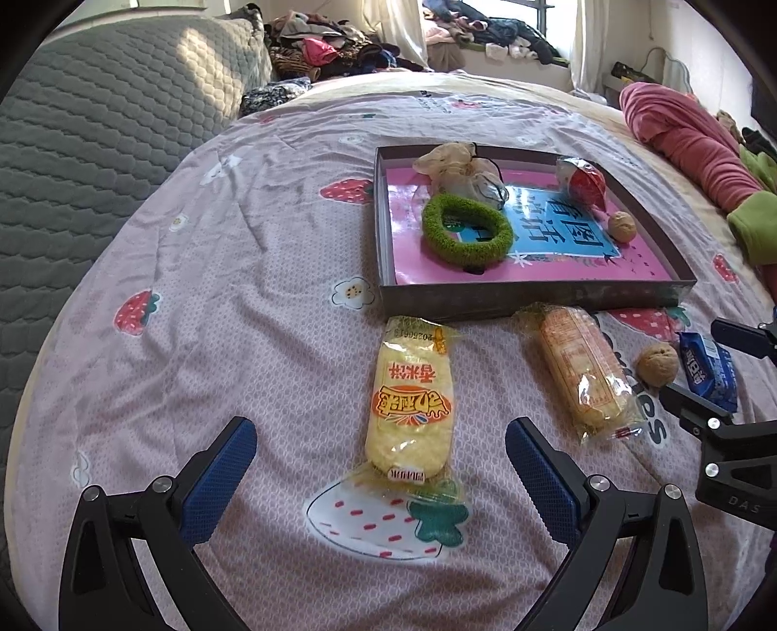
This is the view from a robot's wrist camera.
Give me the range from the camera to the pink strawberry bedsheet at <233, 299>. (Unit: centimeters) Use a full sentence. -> The estimated depth of the pink strawberry bedsheet at <233, 299> from the camera is 21.2 cm.
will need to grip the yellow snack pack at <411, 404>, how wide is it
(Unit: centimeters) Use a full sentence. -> The yellow snack pack at <411, 404> is roughly 3.9 cm across.
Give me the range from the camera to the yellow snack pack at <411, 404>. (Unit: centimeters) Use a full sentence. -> Along the camera's viewing axis, the yellow snack pack at <411, 404> is 13.6 cm out.
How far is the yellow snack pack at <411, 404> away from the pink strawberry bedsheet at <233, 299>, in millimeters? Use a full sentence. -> The vector from the yellow snack pack at <411, 404> to the pink strawberry bedsheet at <233, 299> has a length of 162 mm.
